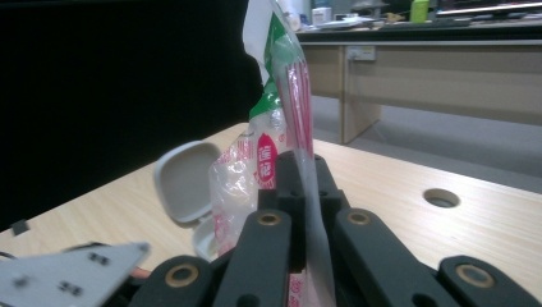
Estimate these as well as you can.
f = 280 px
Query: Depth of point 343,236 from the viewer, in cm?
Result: It's about 6.8 cm away.
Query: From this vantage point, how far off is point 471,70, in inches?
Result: It's roughly 56.0 in from the lens.
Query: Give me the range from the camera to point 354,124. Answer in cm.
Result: Its depth is about 215.1 cm.
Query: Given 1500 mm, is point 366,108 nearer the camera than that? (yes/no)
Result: No.
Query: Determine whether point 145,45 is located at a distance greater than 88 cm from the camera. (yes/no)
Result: Yes.
